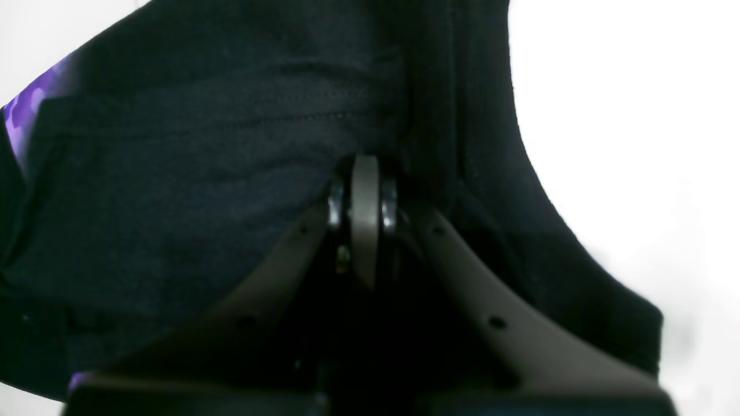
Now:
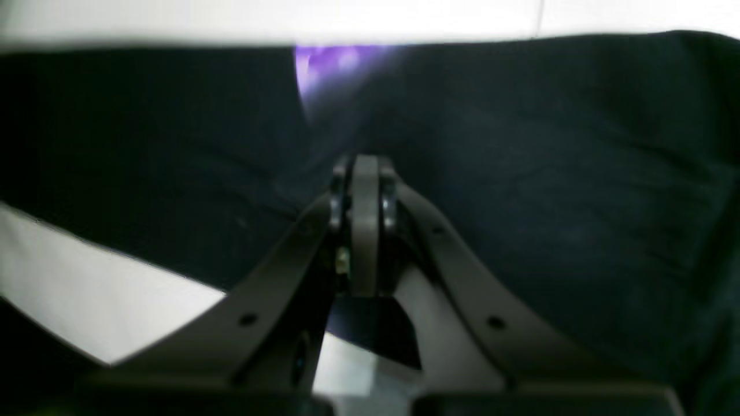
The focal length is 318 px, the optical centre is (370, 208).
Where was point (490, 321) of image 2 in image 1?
on the gripper
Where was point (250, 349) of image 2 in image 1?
on the gripper
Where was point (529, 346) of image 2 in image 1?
on the gripper
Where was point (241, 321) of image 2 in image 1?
on the gripper
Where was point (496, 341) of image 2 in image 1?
on the gripper
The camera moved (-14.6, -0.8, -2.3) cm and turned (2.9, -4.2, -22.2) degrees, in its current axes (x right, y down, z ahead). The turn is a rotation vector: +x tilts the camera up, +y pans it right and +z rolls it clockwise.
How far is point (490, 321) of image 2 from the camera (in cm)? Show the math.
In image 1: it moves with the camera, so can't triangulate
Estimated depth ≈ 5.9 cm
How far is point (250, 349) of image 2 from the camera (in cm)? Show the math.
In image 1: it moves with the camera, so can't triangulate
Estimated depth ≈ 5.1 cm
